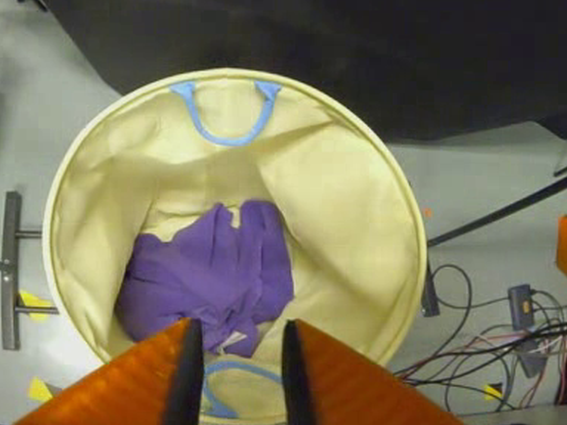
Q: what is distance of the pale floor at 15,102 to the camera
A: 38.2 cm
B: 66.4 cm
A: B: 66.4 cm
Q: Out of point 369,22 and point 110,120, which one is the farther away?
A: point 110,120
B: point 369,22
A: B: point 369,22
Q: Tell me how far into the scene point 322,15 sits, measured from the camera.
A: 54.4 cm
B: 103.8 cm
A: A: 54.4 cm
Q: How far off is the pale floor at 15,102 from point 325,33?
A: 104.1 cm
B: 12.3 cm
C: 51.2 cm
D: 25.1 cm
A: C: 51.2 cm
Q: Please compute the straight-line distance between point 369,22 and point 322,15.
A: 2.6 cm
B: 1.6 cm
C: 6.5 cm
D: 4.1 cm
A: C: 6.5 cm
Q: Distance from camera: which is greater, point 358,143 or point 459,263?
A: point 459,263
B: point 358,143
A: A: point 459,263
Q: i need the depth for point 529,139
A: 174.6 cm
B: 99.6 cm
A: B: 99.6 cm
